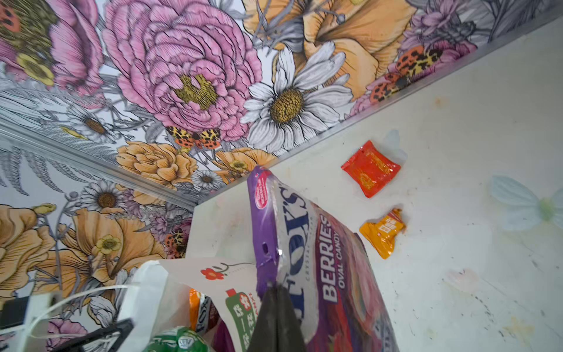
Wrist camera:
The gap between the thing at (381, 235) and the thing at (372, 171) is 0.05 meters.
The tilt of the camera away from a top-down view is 47°.
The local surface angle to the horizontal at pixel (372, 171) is 13°.
